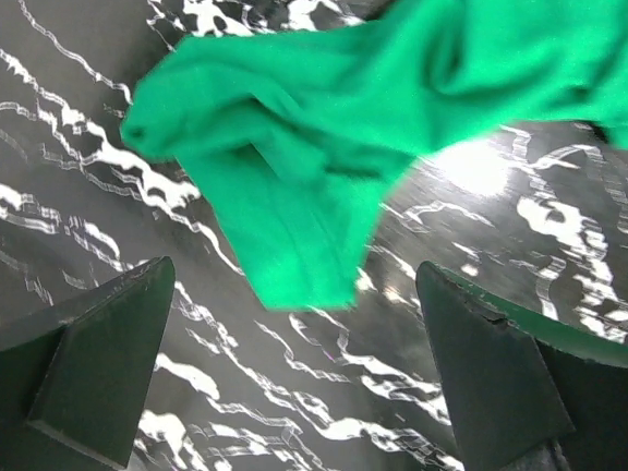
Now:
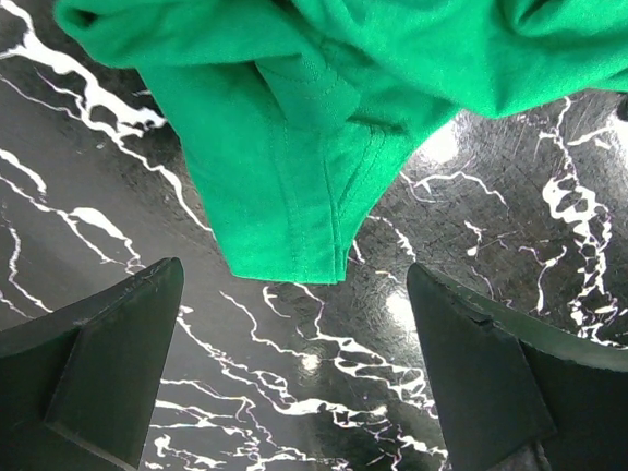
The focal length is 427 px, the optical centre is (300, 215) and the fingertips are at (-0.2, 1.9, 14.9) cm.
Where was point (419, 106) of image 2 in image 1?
[388, 154]
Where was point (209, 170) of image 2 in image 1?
[233, 223]
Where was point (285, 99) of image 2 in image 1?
[273, 165]
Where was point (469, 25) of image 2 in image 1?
[400, 96]
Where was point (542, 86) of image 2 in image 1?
[467, 129]
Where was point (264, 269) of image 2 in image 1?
[287, 298]
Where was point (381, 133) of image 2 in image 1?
[360, 180]
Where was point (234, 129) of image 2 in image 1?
[245, 190]
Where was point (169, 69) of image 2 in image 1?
[196, 155]
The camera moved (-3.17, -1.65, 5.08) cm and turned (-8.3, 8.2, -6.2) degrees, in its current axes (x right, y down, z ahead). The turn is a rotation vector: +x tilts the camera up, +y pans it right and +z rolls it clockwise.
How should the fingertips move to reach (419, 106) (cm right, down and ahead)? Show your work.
Match in image 1: (388, 154)
Lens distortion: small
With the camera's turn undone = (388, 154) rotated by (8.3, -8.2, 6.2) degrees = (337, 98)
Disparity in x = 337 - 419 = -82 px
Pixels from centre = 337 - 300 = 37 px
Depth = (focal length * move right - pixels from centre * move ahead) / disparity = (427 * (-3.17) - 37 * 5.08) / (-82) = (-1353.59 - 187.96) / (-82) = -1541.55 / (-82) = 18.8 cm
Right of the camera = (x - centre x) * depth / focal length = (419 - 300) * 18.8 / 427 = 5.2 cm
Down from the camera = (y - centre y) * depth / focal length = (106 - 215) * 18.8 / 427 = -4.8 cm
Offset = (right, down, depth) - fingertips = (5.2, -4.8, 18.8) - (-0.2, 1.9, 14.9) = (5.4, -6.7, 3.9) cm
Would closing now pinch that exact spot? no
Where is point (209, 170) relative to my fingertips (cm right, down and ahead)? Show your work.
Match in image 1: (233, 223)
Lens distortion: small
With the camera's turn undone = (233, 223) rotated by (8.3, -8.2, 6.2) degrees = (171, 149)
Disparity in x = 171 - 209 = -38 px
Pixels from centre = 171 - 300 = -129 px
Depth = (focal length * move right - pixels from centre * move ahead) / disparity = (427 * (-3.17) - (-129) * 5.08) / (-38) = (-1353.59 - (-655.32)) / (-38) = -698.27 / (-38) = 18.4 cm
Right of the camera = (x - centre x) * depth / focal length = (209 - 300) * 18.4 / 427 = -3.9 cm
Down from the camera = (y - centre y) * depth / focal length = (170 - 215) * 18.4 / 427 = -1.9 cm
Offset = (right, down, depth) - fingertips = (-3.9, -1.9, 18.4) - (-0.2, 1.9, 14.9) = (-3.7, -3.8, 3.5) cm
Would closing now pinch that exact spot? no
